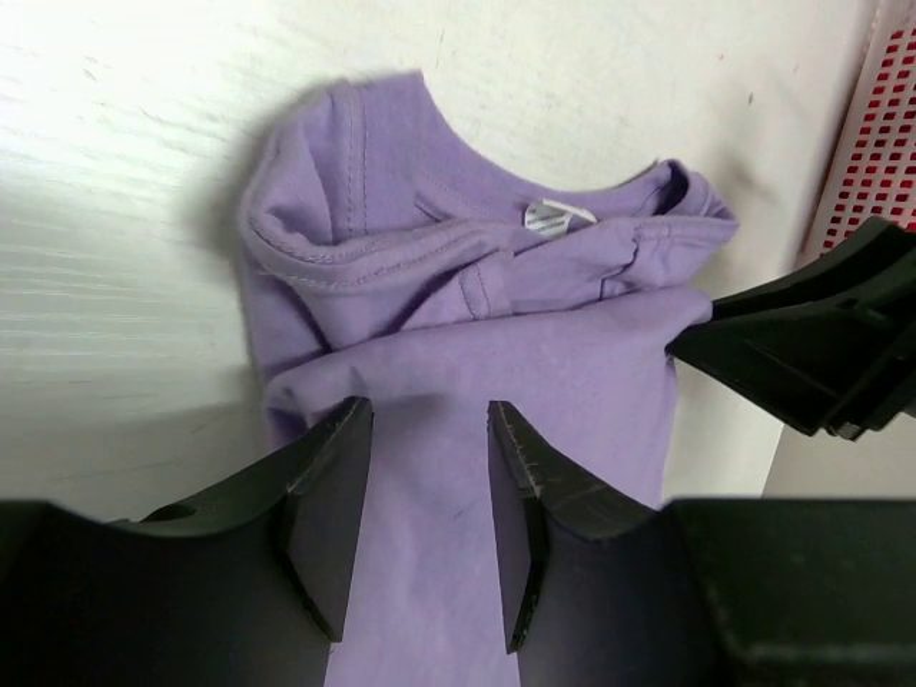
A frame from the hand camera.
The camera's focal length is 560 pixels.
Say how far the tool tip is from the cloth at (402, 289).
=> 3.7 cm
